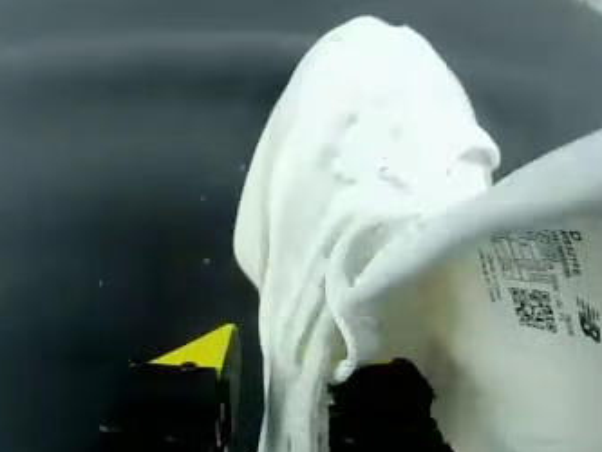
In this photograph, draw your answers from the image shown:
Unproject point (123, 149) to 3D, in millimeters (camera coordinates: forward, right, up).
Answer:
(165, -84, 35)

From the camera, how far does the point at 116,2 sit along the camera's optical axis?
17.5cm

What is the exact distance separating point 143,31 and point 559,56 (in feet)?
0.974

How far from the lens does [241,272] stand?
16.5cm

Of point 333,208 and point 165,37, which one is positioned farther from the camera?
point 165,37

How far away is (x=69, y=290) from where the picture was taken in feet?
0.497

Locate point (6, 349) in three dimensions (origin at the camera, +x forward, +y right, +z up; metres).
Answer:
(0.140, -0.142, -0.067)

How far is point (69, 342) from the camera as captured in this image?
148 millimetres

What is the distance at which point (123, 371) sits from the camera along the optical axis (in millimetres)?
151

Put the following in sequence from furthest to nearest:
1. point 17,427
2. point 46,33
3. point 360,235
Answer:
point 46,33, point 17,427, point 360,235

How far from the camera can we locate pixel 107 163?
163mm

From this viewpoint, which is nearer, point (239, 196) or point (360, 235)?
point (360, 235)

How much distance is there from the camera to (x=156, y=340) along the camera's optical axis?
0.155 meters

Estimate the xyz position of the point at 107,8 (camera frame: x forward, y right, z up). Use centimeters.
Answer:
(17.4, -11.2, 12.4)

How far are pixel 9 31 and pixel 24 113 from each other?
2.65 inches

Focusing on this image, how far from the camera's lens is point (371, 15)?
0.200 meters

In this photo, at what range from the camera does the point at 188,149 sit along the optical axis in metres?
0.170

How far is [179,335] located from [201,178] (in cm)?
7.2

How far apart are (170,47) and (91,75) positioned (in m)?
0.046

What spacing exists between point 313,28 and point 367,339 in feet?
0.562

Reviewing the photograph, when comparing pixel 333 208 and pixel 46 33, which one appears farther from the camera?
pixel 46 33

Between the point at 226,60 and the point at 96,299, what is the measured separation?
13.4 centimetres

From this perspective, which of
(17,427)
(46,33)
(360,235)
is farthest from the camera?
(46,33)
